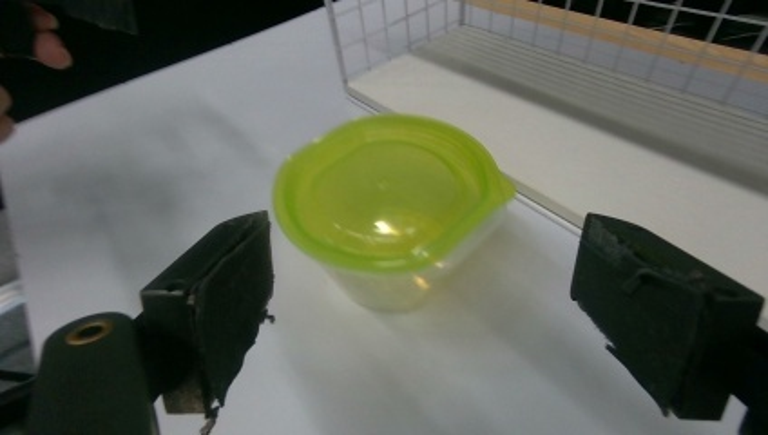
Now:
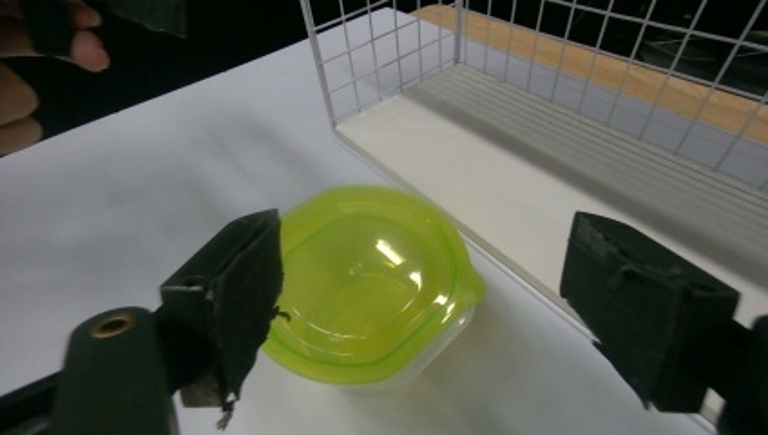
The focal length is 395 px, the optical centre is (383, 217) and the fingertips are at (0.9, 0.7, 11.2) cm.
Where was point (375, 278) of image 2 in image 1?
[400, 194]
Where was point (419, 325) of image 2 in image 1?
[449, 227]
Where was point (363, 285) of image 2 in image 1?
[388, 199]
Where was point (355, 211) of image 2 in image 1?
[379, 139]
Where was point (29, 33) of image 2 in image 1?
out of view
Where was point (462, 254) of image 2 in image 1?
[491, 164]
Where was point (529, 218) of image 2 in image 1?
[544, 151]
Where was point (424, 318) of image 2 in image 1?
[454, 221]
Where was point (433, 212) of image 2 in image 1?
[458, 134]
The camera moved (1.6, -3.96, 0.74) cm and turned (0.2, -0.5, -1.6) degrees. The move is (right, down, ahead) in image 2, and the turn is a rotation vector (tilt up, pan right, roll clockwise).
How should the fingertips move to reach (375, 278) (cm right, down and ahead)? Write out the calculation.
In image 1: (400, 194)
Lens distortion: small
Corrected for the turn = (400, 194) rotated by (-0.2, 0.5, 1.6) degrees = (404, 196)
Parallax in y = 196 - 278 = -82 px
Pixels from centre = 196 - 217 = -21 px
Depth = (focal length × move down - pixels from centre × move ahead) / parallax = (395 × (-3.96) - (-21) × 0.74) / (-82) = (-1564.2 - (-15.54)) / (-82) = -1548.66 / (-82) = 18.9 cm
Right of the camera = (x - centre x) × depth / focal length = (375 - 383) × 18.9 / 395 = -0.4 cm
Down from the camera = (y - centre y) × depth / focal length = (278 - 217) × 18.9 / 395 = 2.9 cm
From the fingertips = (right, down, depth) - fingertips = (-0.4, 2.9, 18.9) - (0.9, 0.7, 11.2) = (-1.3, 2.2, 7.7) cm
Would the fingertips close on that exact spot? no
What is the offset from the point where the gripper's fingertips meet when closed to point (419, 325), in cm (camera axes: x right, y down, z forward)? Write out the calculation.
In image 1: (449, 227)
Lens distortion: small
Corrected for the turn = (449, 227) rotated by (-0.2, 0.5, 1.6) degrees = (452, 230)
Parallax in y = 230 - 325 = -95 px
Pixels from centre = 230 - 217 = 13 px
Depth = (focal length × move down - pixels from centre × move ahead) / parallax = (395 × (-3.96) - 13 × 0.74) / (-95) = (-1564.2 - 9.62) / (-95) = -1573.82 / (-95) = 16.6 cm
Right of the camera = (x - centre x) × depth / focal length = (419 - 383) × 16.6 / 395 = 1.5 cm
Down from the camera = (y - centre y) × depth / focal length = (325 - 217) × 16.6 / 395 = 4.5 cm
From the fingertips = (right, down, depth) - fingertips = (1.5, 4.5, 16.6) - (0.9, 0.7, 11.2) = (0.6, 3.8, 5.4) cm
Would the fingertips close on that exact spot? no
